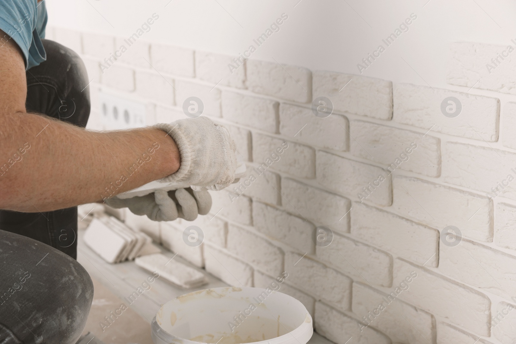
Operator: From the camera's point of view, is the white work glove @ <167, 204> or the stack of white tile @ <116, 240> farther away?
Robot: stack of white tile
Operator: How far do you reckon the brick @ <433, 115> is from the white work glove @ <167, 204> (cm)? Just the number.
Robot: 42
